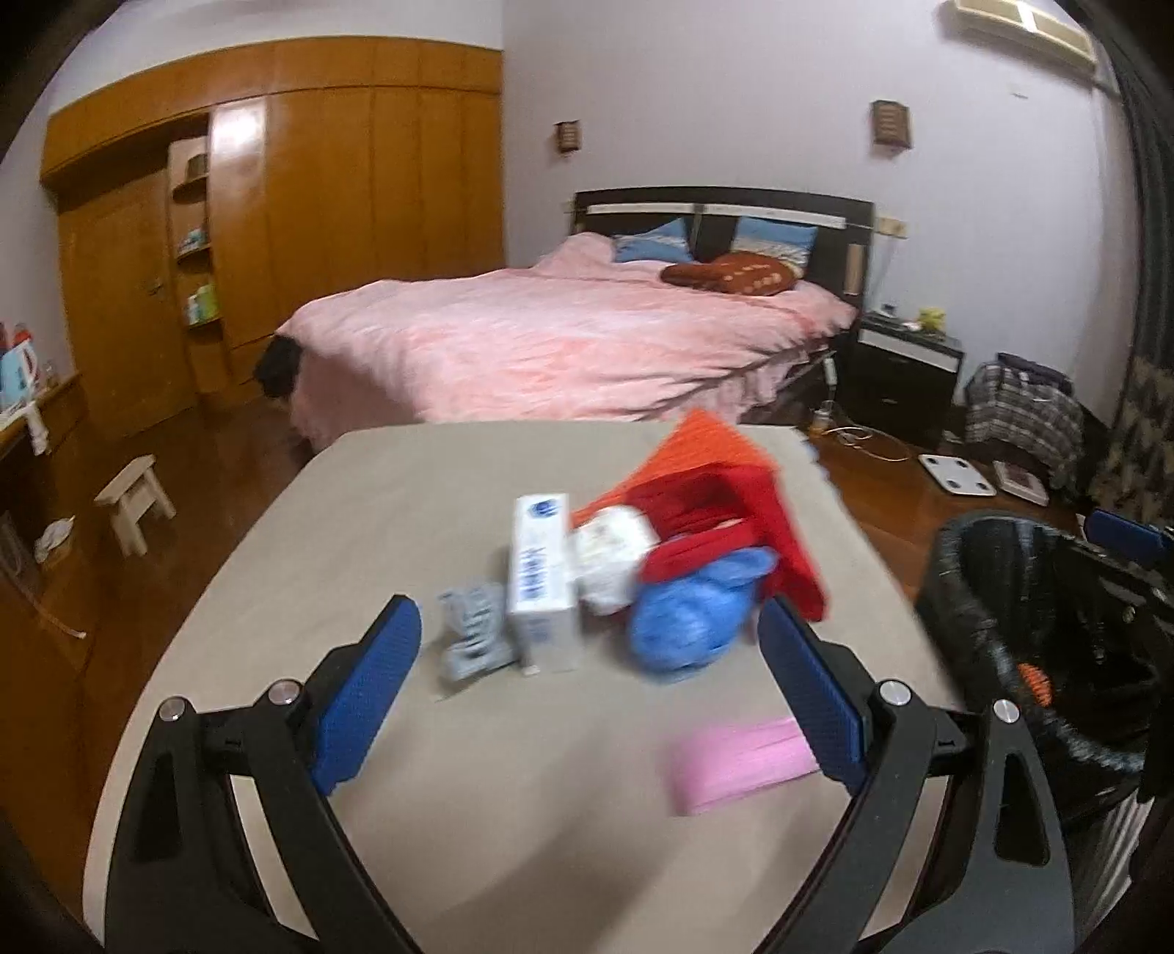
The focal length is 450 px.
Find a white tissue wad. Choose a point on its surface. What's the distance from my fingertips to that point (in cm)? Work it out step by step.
Where the fingertips would meet: at (589, 599), depth ≈ 13.1 cm
White tissue wad: at (613, 544), depth ≈ 24.5 cm
Forward = object depth - fingertip depth = 24.5 - 13.1 = 11.4 cm
Right of the fingertips ≈ 1.3 cm
Down from the fingertips ≈ 0.0 cm
Total distance = sqrt(forward^2 + right^2 + down^2) = sqrt(11.4^2 + 1.3^2 + 0.0^2) = 11.5 cm
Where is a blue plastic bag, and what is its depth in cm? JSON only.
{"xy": [687, 621], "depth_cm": 22.6}
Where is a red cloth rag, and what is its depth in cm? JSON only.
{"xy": [695, 501], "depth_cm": 26.3}
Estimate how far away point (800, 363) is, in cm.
142.5
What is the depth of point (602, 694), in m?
0.23
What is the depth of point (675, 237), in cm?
226.4
